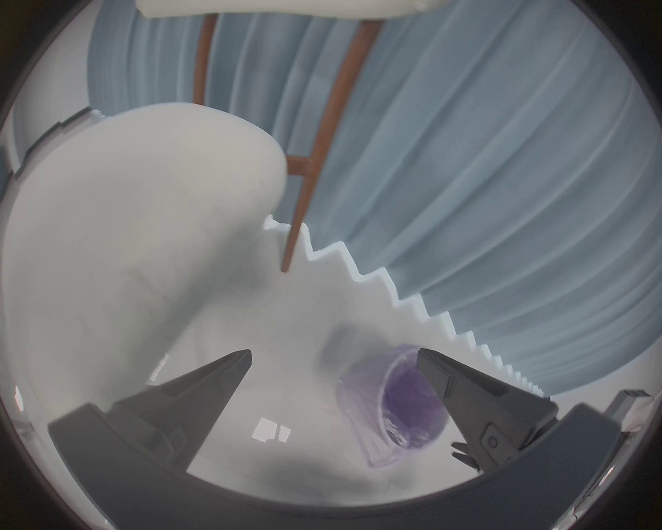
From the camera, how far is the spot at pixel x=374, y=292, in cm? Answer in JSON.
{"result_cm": 68.7}
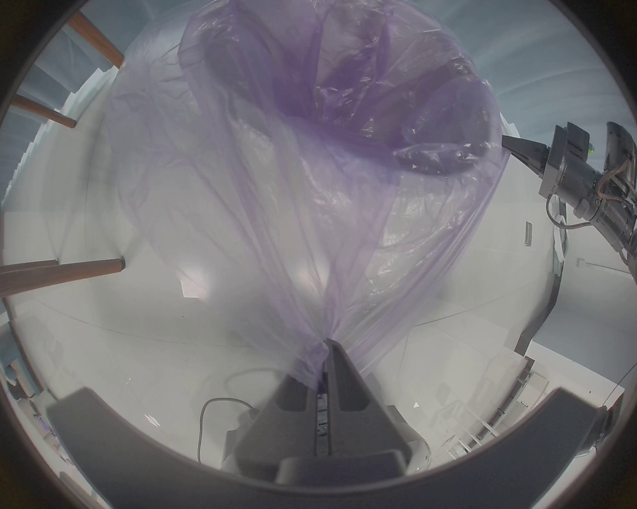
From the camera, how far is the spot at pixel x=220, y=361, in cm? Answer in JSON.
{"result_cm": 26.5}
